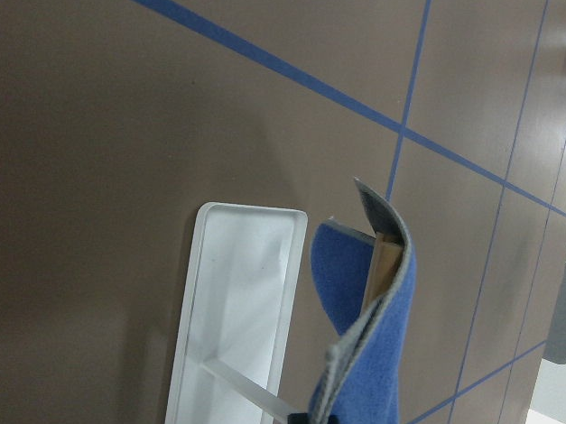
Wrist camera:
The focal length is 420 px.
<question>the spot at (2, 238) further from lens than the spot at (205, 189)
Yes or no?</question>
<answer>no</answer>
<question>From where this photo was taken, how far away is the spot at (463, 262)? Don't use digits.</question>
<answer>sixty-seven centimetres</answer>
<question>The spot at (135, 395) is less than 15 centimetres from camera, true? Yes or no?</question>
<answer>no</answer>
